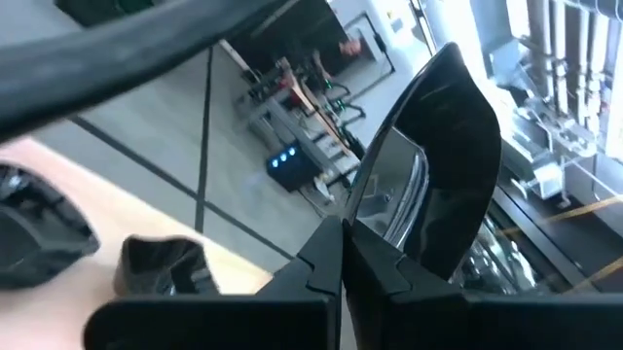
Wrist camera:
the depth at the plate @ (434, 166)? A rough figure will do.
Around 14 cm.

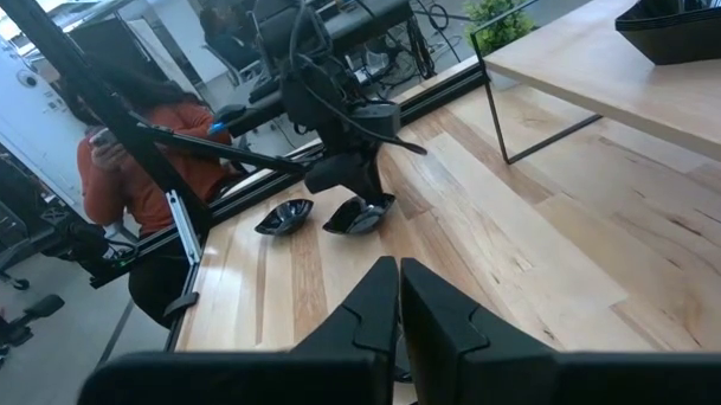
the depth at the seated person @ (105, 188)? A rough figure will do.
Around 106 cm.

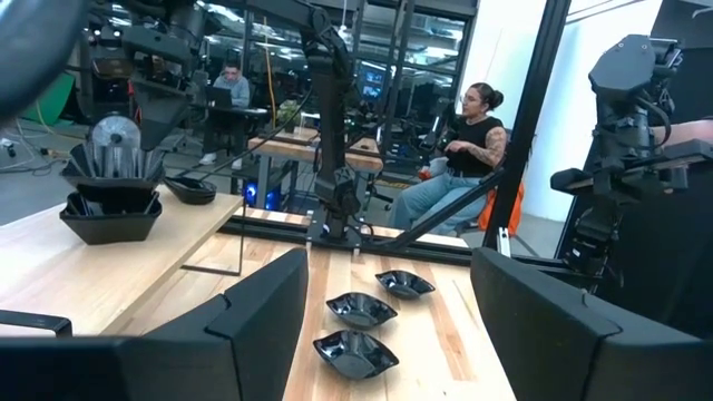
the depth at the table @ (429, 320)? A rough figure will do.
Around 61 cm.

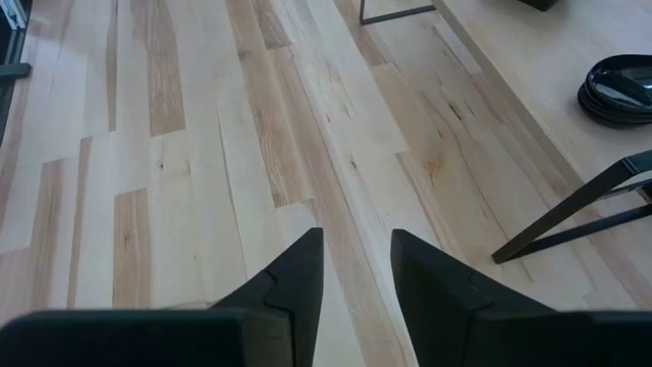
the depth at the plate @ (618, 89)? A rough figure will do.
Around 22 cm.

